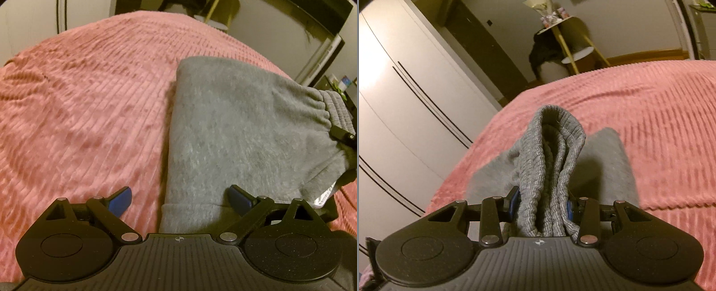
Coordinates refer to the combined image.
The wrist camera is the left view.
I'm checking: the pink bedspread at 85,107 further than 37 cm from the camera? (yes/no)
No.
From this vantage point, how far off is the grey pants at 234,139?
Around 16.9 cm.
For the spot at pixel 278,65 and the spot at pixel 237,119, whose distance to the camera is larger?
The spot at pixel 278,65.
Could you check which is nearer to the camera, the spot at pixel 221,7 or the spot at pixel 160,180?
The spot at pixel 160,180.
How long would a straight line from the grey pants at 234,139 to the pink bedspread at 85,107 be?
Around 19.5 cm.
